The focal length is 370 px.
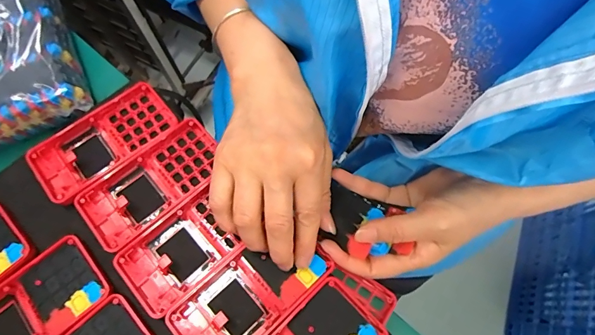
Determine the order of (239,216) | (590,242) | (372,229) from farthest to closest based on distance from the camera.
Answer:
(590,242) > (372,229) > (239,216)

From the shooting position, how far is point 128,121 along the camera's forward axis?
34.7cm

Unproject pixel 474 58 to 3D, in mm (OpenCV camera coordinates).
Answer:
(95, -58, 200)

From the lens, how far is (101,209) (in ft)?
1.022

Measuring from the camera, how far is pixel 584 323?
72.1 cm

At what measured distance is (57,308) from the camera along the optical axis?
0.279 m

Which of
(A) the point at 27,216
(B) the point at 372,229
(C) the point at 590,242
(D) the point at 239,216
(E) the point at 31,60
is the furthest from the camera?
(C) the point at 590,242

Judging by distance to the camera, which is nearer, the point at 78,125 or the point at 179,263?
the point at 179,263

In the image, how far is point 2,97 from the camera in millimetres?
350

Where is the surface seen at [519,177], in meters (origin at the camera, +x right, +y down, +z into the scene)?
(0.143, 0.006, 0.242)

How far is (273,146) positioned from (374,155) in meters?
0.121

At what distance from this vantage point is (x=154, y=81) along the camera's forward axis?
4.110 feet

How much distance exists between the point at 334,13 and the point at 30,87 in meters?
0.311

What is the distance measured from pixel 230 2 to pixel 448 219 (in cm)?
26.2

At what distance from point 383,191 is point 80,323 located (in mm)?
257

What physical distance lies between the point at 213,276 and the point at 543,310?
2.896 feet

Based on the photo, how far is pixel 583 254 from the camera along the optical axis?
0.779 m

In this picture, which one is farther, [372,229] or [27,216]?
[27,216]

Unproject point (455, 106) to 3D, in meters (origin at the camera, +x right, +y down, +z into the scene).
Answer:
(0.095, -0.036, 0.224)

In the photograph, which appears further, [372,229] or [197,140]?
[197,140]

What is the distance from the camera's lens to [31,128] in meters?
0.372

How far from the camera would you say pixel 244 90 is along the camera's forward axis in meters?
0.288

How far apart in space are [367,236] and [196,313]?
141 millimetres
